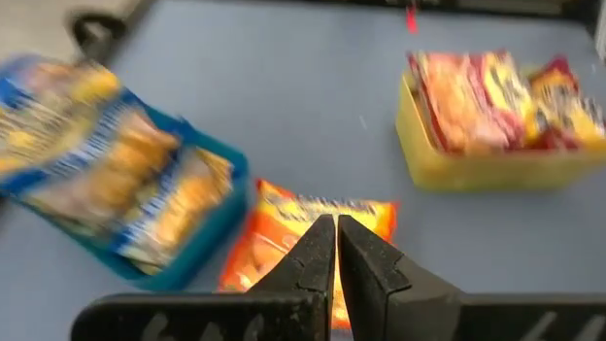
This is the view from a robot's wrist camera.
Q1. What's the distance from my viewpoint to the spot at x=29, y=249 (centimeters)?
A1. 27.9

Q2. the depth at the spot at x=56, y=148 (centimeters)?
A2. 21.8

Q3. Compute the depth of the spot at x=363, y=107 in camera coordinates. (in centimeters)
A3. 39.5

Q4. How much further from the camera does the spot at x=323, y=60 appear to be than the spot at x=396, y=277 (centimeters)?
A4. 38.7

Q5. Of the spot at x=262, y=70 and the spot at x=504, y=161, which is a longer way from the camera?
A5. spot at x=262, y=70

